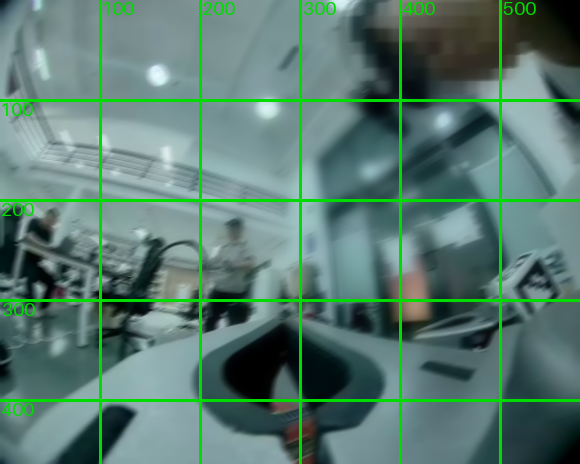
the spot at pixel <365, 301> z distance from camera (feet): 7.9
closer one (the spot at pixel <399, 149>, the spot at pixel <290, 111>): spot at pixel <399, 149>
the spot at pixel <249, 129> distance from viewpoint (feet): 14.2
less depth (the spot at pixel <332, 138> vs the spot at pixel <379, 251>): spot at pixel <379, 251>
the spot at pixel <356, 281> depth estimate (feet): 8.7
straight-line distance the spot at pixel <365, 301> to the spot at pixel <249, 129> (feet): 17.7
